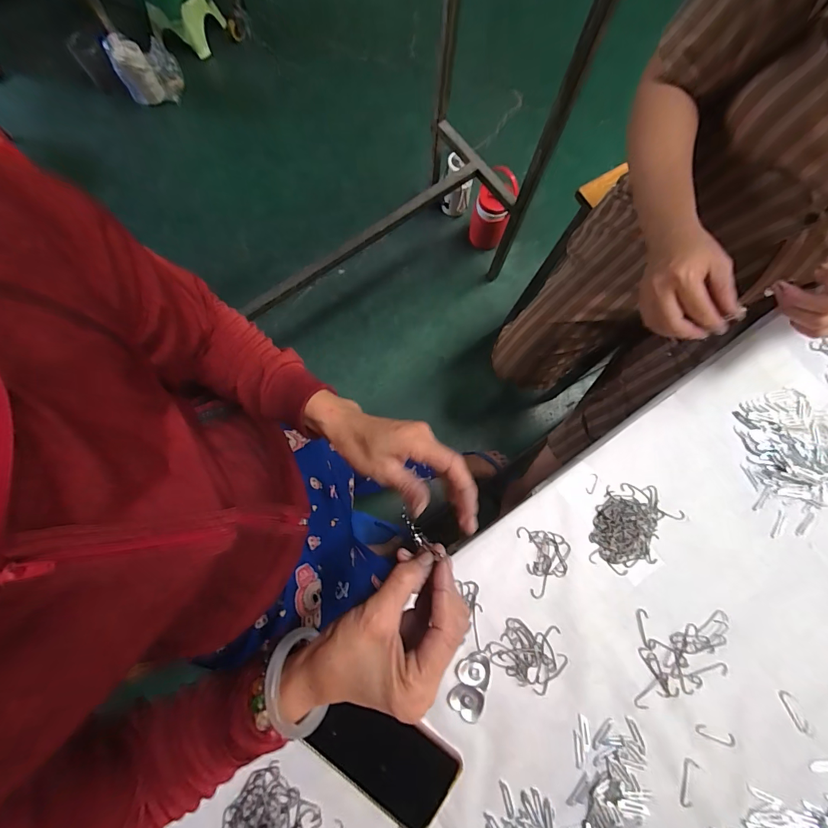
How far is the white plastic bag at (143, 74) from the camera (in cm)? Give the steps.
Edge pixels: (110, 32), (159, 105)
True span ≈ 28.0 cm
Span in pixels = √((159 − 110)² + (105 − 32)²) = 88 px
Focal length ≈ 380 px
Depth = focal length × true span / span in pixels = 380 × 28.0 / 88 = 120.9 cm
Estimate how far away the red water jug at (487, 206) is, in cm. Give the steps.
Edge pixels: (507, 167), (477, 250)
True span ≈ 30.8 cm
Span in pixels = √((507 − 477)² + (250 − 167)²) = 88 px
Depth = focal length × true span / span in pixels = 380 × 30.8 / 88 = 133.0 cm
